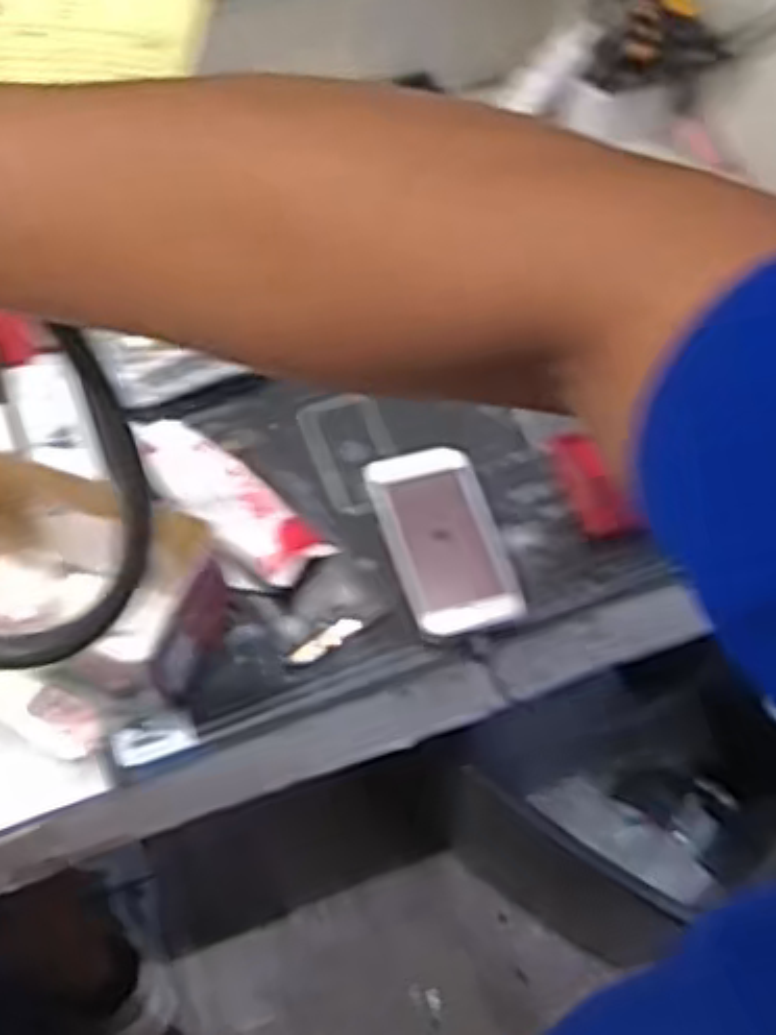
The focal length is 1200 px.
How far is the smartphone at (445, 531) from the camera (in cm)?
79.2
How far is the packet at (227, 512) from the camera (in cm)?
78.4
